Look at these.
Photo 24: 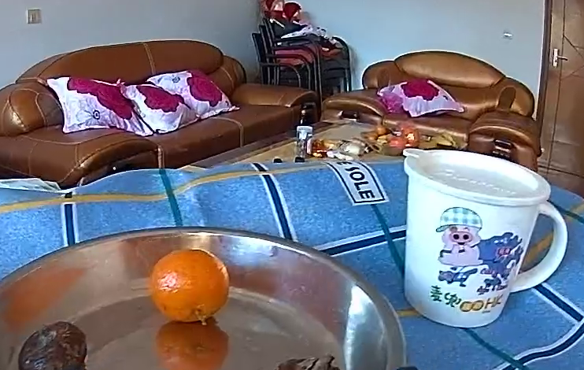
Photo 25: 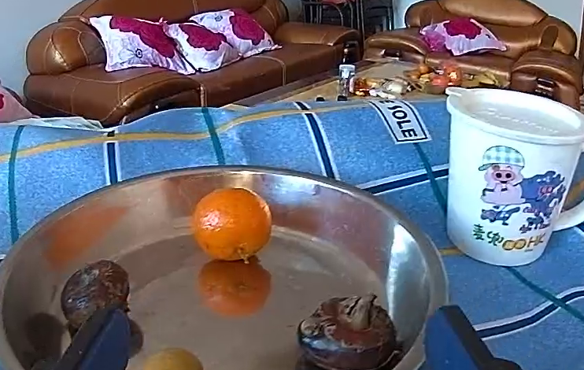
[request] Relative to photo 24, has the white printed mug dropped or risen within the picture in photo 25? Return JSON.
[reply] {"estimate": "risen"}
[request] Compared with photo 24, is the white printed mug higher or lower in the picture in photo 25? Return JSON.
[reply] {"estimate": "higher"}
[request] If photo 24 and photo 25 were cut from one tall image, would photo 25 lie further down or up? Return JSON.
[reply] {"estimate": "down"}
